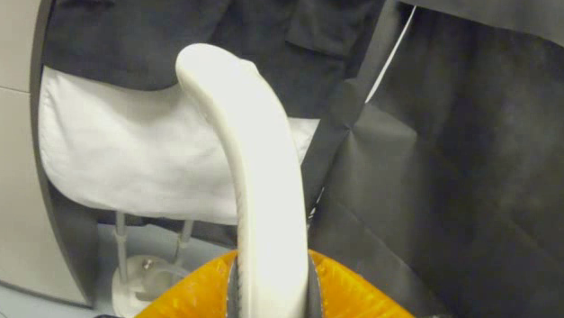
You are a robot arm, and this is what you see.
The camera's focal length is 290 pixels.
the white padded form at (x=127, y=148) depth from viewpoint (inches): 11.7
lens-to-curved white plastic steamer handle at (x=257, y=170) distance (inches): 4.9
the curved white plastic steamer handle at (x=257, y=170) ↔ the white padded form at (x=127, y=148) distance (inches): 9.4
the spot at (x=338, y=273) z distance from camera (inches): 4.6
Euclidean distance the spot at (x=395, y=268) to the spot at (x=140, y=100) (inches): 33.8
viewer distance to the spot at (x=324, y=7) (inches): 11.5
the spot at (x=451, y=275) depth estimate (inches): 24.5
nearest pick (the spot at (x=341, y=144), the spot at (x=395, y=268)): spot at (x=395, y=268)
